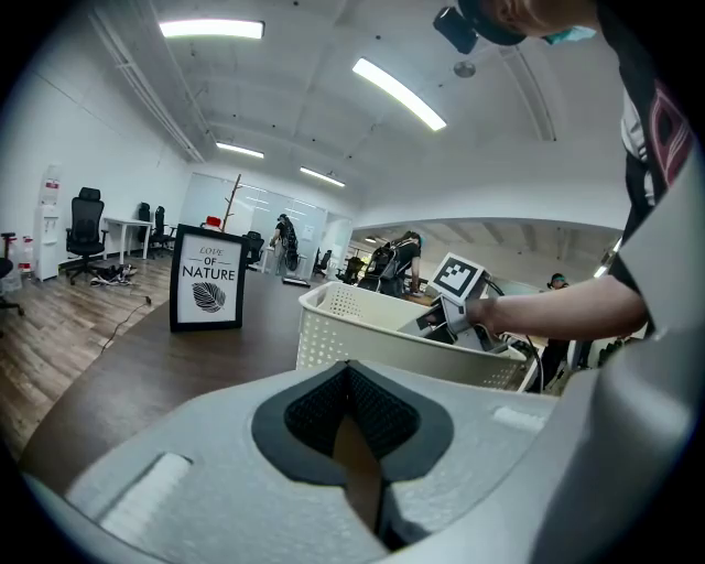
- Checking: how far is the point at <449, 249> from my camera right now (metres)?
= 4.21
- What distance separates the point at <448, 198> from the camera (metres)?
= 2.62
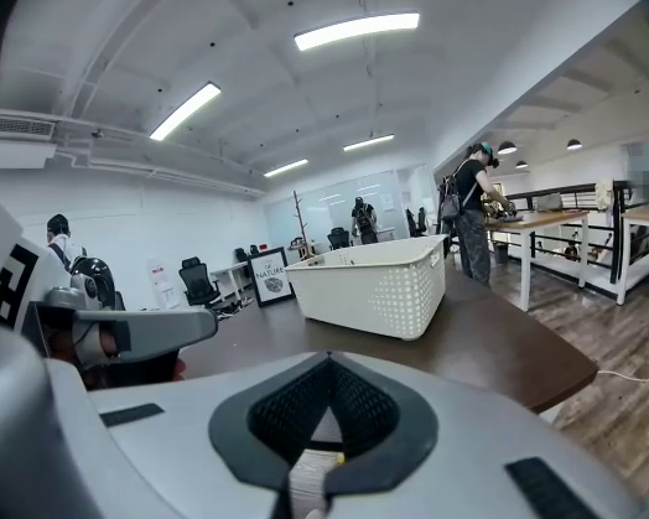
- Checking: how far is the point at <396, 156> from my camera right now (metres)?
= 4.70
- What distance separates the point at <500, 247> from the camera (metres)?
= 2.37
